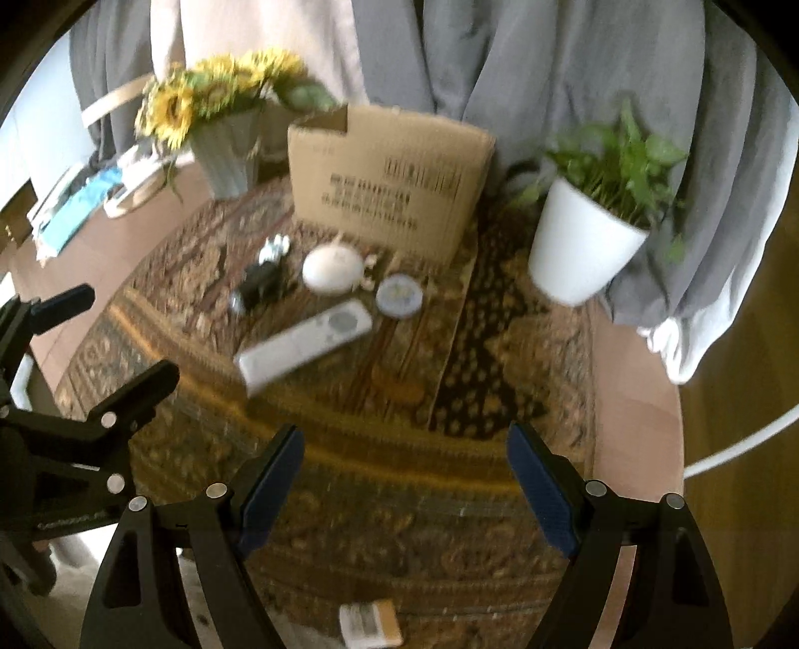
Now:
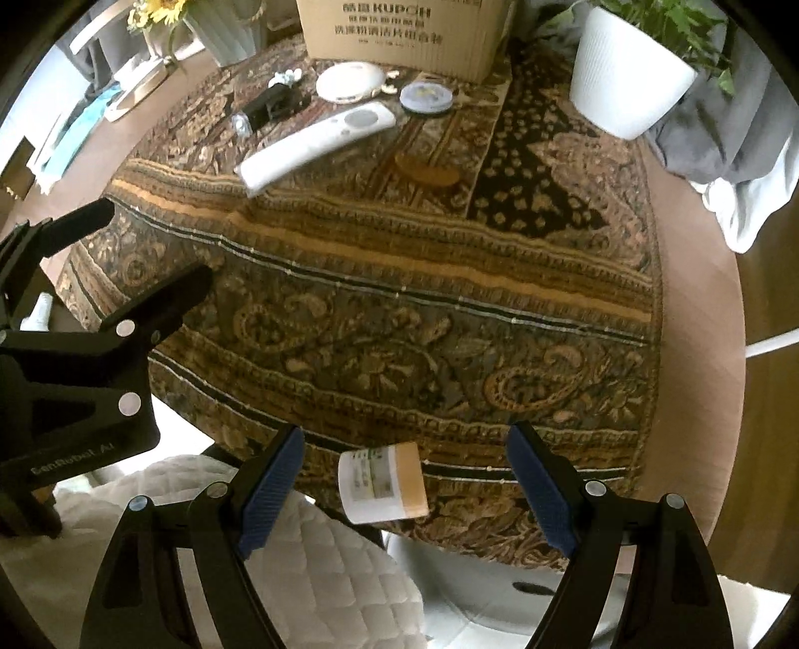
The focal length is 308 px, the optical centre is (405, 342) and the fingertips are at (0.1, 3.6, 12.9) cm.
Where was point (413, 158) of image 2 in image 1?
[386, 372]
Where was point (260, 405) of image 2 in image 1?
[272, 569]
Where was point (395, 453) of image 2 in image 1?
[377, 605]
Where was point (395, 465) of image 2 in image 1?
[378, 613]
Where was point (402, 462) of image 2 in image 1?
[382, 611]
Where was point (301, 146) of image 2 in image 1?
[291, 347]
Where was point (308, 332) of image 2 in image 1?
[308, 522]
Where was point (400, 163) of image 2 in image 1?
[376, 379]
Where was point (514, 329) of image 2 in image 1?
[462, 519]
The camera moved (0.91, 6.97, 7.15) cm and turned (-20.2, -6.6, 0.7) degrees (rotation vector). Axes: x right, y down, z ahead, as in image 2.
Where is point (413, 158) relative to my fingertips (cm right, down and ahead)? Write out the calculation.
Match in image 1: (386, 372)
Lens distortion: too large to triangulate
Depth by eye ≈ 20.7 cm
Right of the camera ≈ 0.6 cm
Down from the camera ≈ -14.2 cm
Offset = (right, down, depth) - fingertips = (0.6, -14.2, 20.7) - (0.1, 3.6, 12.9) = (0.5, -17.8, 7.8) cm
Is that point where the fingertips would close? no
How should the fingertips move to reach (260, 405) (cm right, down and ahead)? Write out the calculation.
Match in image 1: (272, 569)
Lens distortion: too large to triangulate
Depth by eye ≈ 17.4 cm
Right of the camera ≈ -9.0 cm
Down from the camera ≈ 3.9 cm
Offset = (right, down, depth) - fingertips = (-9.0, 3.9, 17.4) - (0.1, 3.6, 12.9) = (-9.1, 0.3, 4.5) cm
Is that point where the fingertips would close? no
